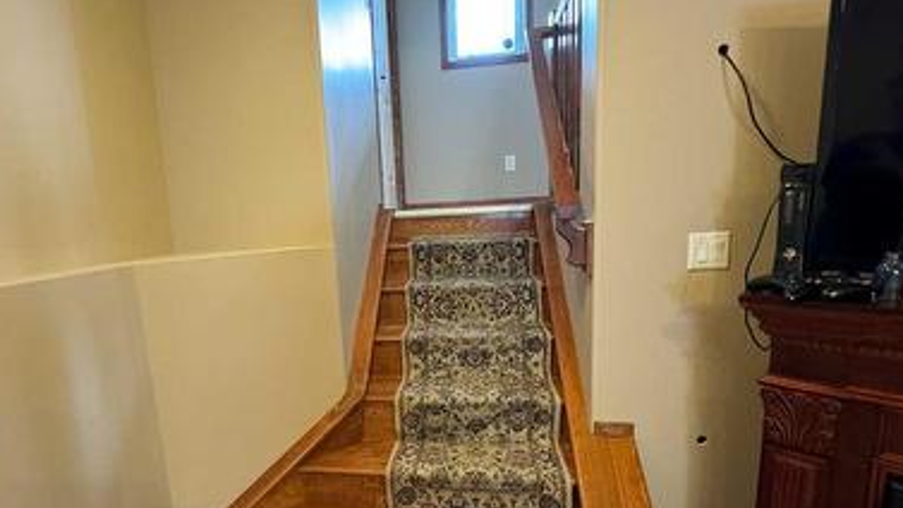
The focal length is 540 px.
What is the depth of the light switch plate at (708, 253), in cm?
163.1
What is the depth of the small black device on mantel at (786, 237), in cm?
130.7
